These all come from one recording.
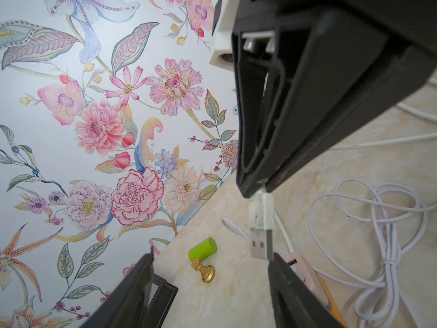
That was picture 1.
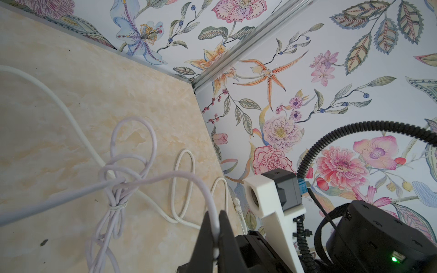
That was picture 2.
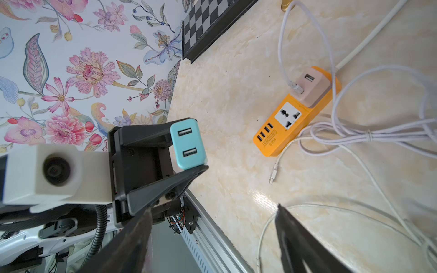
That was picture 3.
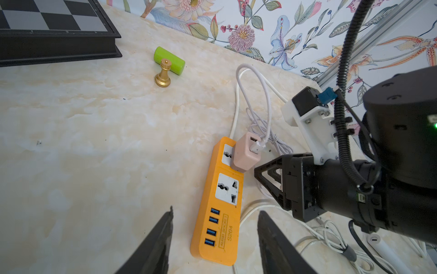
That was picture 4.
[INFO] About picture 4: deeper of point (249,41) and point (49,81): Point (249,41).
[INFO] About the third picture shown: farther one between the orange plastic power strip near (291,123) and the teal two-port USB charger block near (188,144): The orange plastic power strip.
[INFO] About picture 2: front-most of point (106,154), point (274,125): Point (106,154).
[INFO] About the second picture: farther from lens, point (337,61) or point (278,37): Point (278,37).
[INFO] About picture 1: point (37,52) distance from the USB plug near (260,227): 56.1 centimeters.
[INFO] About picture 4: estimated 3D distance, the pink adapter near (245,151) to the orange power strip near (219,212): 8.0 centimeters.
